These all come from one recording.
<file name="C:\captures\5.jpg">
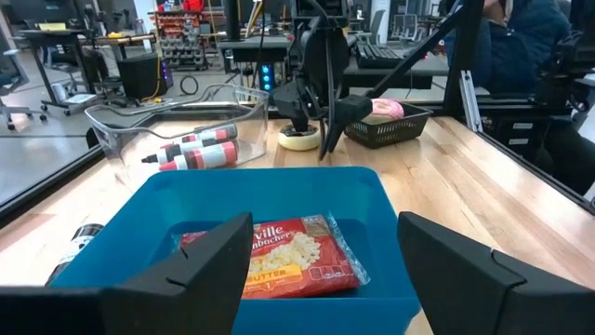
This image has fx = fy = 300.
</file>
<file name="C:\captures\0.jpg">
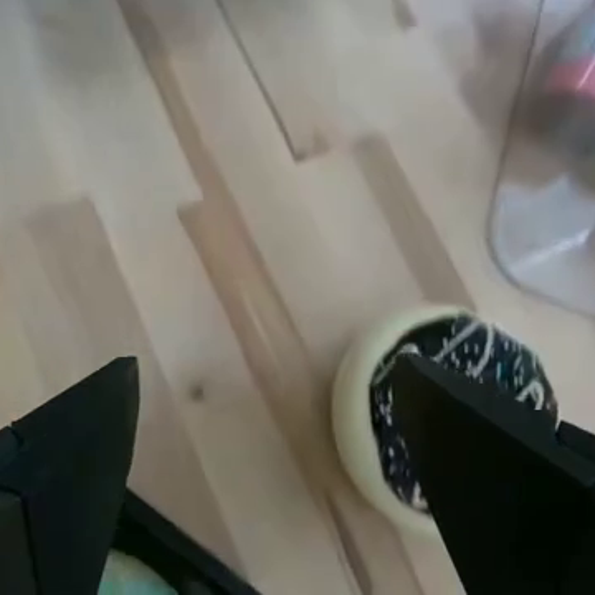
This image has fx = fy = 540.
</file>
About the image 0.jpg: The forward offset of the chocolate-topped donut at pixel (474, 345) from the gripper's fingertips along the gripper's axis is 3.0 in.
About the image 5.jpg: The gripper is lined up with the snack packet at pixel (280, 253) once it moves 1.2 in left and 4.7 in down.
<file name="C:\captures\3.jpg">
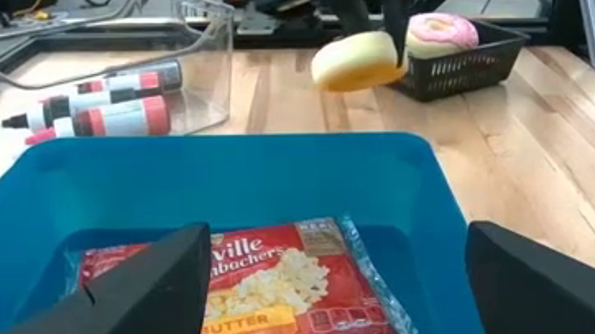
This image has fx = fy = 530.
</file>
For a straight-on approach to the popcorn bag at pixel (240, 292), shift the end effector 1.5 in left and 4.5 in down.
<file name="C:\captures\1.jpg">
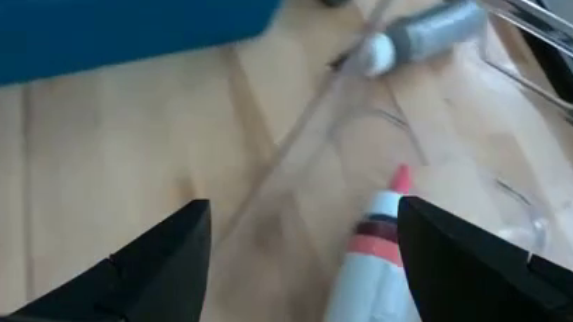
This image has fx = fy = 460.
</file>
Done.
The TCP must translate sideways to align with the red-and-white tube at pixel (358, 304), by 1.1 in right.
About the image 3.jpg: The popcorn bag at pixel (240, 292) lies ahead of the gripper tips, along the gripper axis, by 5.7 in.
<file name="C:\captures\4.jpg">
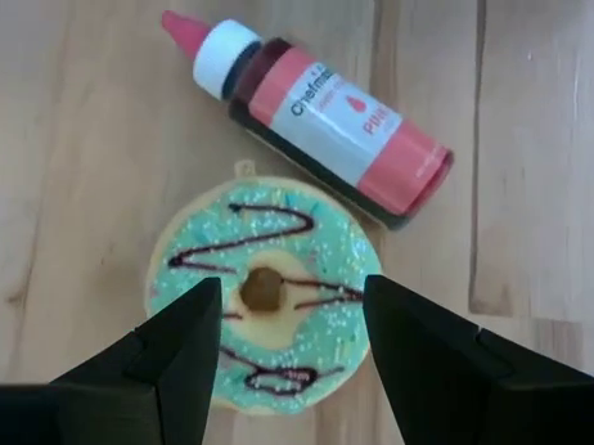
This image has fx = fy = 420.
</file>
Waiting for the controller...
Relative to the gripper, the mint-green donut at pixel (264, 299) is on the left.
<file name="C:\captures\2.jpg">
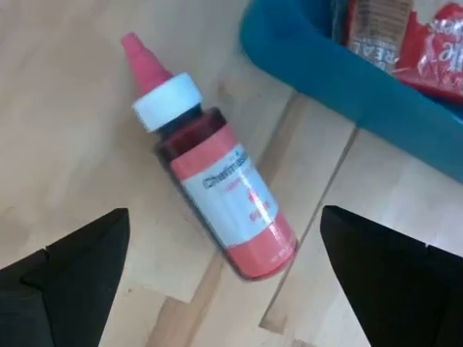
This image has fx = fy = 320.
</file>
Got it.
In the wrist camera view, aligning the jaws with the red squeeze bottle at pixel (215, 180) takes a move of 0.2 in left and 0.3 in up.
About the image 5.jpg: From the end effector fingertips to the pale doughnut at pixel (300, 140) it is 17.5 in.
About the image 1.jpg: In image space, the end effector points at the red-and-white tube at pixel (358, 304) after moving down.
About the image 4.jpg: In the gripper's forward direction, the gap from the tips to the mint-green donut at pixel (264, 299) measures 1.0 in.
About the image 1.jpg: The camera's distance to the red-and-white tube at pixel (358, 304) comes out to 8.1 in.
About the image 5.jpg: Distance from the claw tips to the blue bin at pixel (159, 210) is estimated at 11.5 in.
